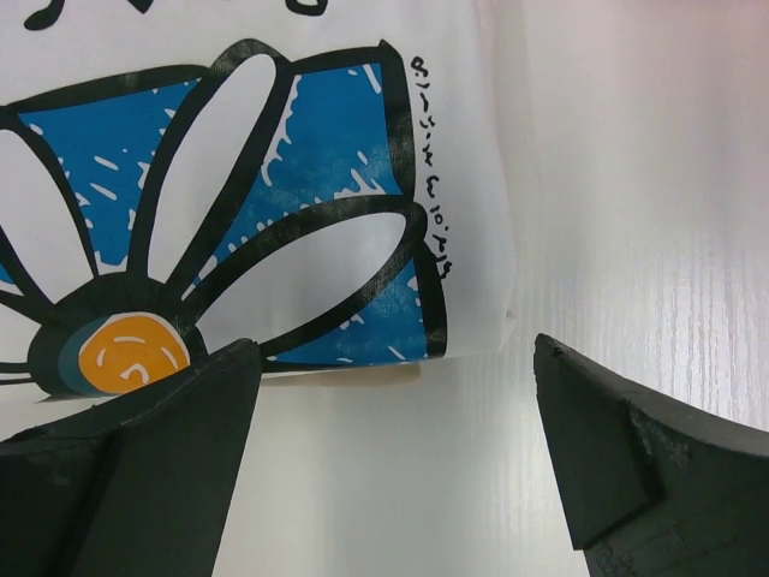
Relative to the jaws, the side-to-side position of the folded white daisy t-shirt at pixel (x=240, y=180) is 5.2 centimetres to the left.
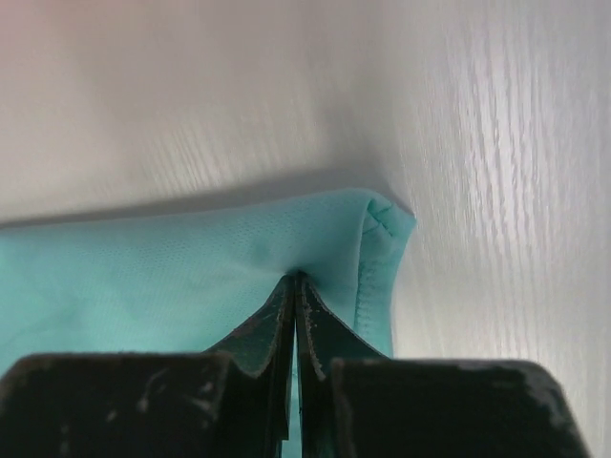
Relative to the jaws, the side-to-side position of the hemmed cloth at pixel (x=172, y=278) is 5.2 centimetres to the left.
